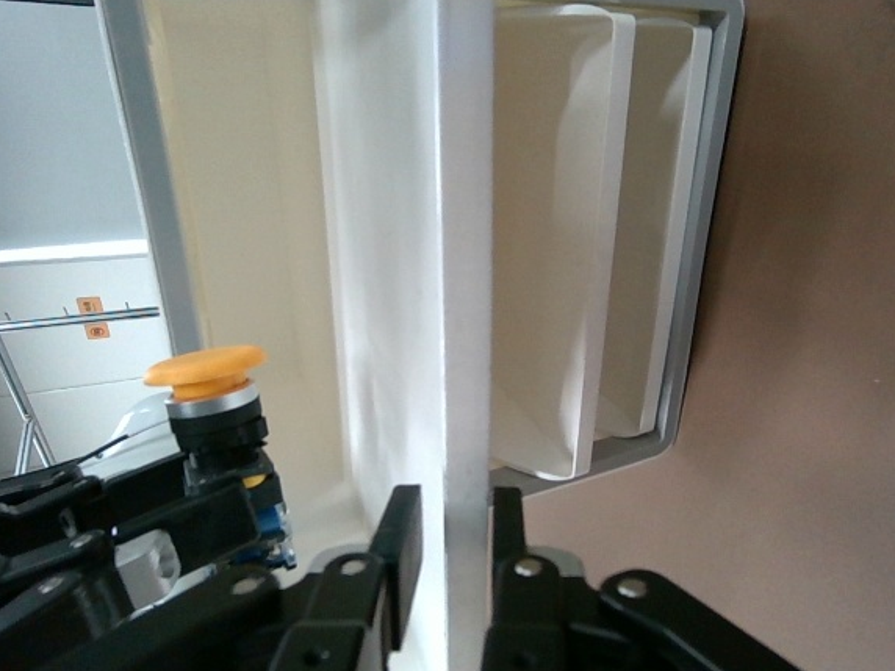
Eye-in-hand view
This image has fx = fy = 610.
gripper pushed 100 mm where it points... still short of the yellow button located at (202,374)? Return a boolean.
False
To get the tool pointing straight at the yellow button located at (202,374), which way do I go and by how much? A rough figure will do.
It needs 91 mm to the left and 37 mm up.
